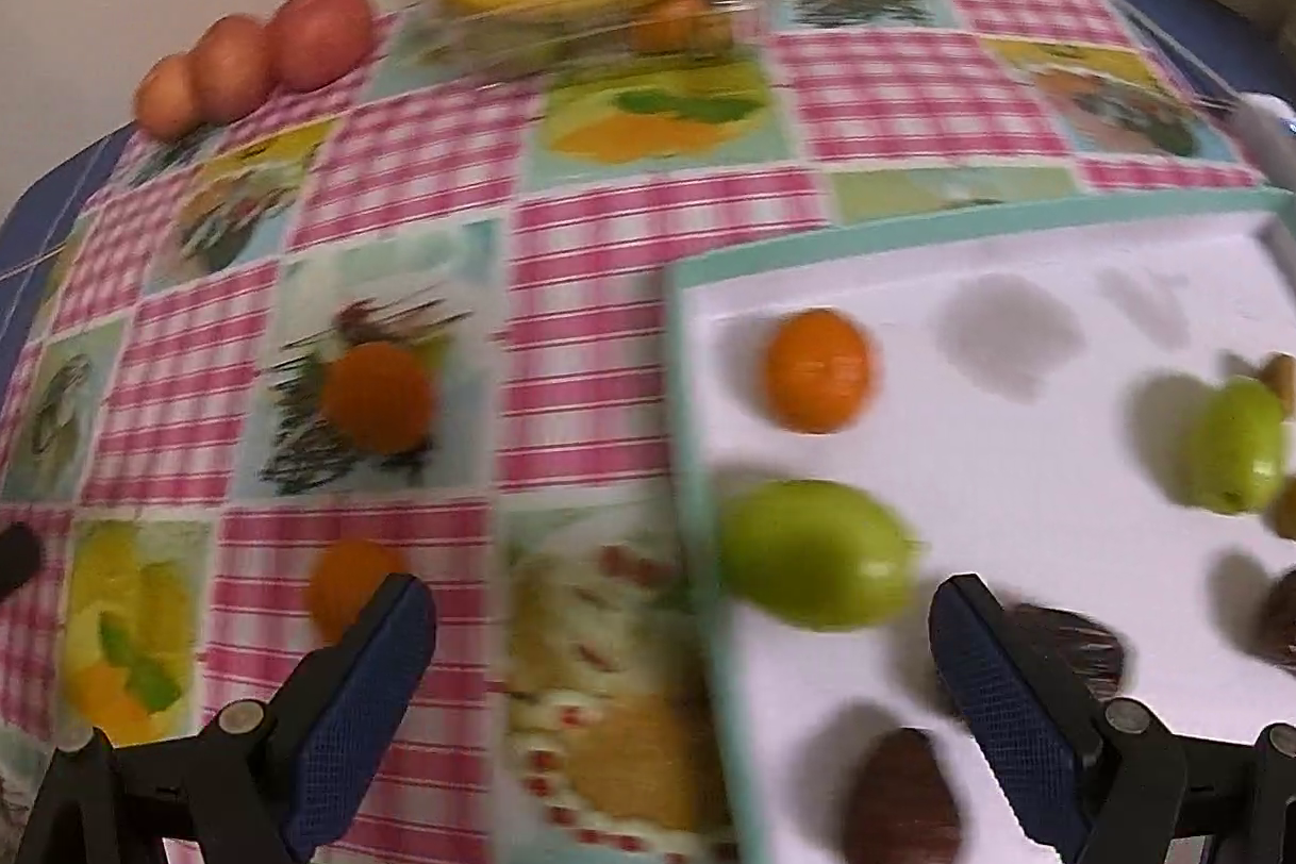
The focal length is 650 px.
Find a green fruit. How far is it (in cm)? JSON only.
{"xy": [819, 555], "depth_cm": 15.0}
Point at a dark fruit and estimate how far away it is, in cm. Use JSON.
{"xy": [902, 830], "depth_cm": 12.3}
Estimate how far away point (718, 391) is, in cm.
21.2
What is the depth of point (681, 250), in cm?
24.2
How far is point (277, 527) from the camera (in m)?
0.213
